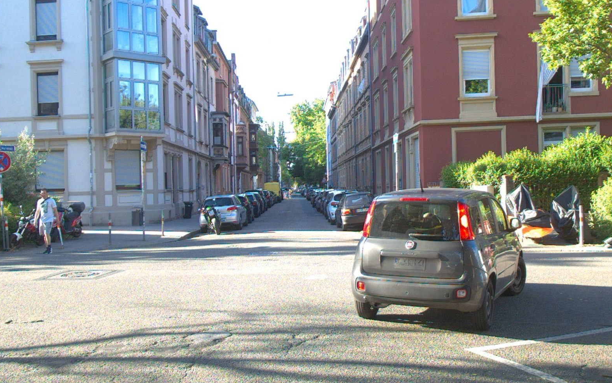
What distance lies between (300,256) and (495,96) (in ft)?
50.0

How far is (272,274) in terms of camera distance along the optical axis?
11.2 meters

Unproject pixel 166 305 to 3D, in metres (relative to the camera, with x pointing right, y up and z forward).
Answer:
(-1.91, -1.47, 8.64)

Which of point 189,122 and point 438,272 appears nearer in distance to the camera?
point 438,272

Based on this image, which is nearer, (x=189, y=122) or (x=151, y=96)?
(x=151, y=96)

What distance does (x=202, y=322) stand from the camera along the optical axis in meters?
7.46

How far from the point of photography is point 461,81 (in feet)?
85.9

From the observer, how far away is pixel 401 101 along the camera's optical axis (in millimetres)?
31830

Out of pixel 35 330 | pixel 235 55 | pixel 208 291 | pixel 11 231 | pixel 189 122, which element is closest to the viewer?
pixel 35 330

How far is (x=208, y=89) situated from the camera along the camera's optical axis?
49.1m

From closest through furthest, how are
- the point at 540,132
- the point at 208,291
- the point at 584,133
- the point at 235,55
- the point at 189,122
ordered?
the point at 208,291
the point at 584,133
the point at 540,132
the point at 189,122
the point at 235,55

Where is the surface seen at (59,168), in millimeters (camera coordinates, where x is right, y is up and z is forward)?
(-11302, 1014, 29078)

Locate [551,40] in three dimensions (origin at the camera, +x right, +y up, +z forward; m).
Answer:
(7.04, 4.11, 17.96)

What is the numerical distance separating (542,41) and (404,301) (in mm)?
13396

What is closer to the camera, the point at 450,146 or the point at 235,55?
the point at 450,146

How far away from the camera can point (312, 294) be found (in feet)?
29.9

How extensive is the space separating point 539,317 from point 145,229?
67.6 ft

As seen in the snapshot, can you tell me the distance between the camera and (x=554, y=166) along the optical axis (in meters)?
21.6

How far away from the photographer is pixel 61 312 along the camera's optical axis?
8.57 m

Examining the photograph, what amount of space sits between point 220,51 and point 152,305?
49.1m

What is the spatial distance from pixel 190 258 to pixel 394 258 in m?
8.29

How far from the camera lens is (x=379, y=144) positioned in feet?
130

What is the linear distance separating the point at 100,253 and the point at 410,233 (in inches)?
475
